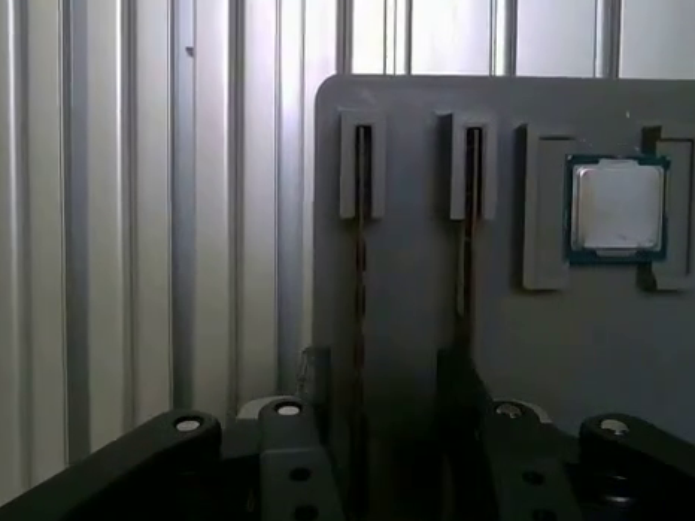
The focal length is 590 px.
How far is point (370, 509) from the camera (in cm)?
21.7
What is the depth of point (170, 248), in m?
0.220
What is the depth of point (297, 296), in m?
0.222
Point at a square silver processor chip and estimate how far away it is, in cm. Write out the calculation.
Pixel: (616, 193)
Endpoints: (616, 253), (619, 160)
Apparent span = sqrt((619 - 616)^2 + (253 - 160)^2) = 93 px
Real span ≈ 3.2 cm
Distance = focal length * real span / apparent span = 590 * 3.2 / 93 = 20.3 cm
